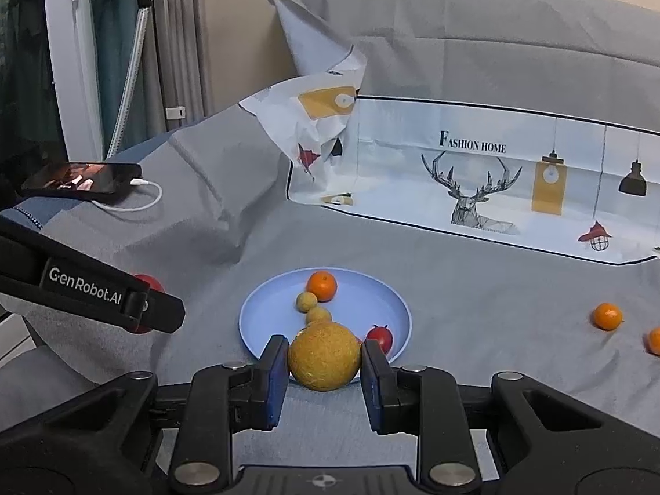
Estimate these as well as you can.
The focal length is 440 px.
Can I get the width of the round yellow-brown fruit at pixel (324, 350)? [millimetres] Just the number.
21
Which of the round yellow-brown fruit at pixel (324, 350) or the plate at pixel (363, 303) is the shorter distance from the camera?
round yellow-brown fruit
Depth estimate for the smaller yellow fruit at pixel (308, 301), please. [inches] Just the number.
20.6
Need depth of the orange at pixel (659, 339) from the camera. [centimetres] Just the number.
42.4
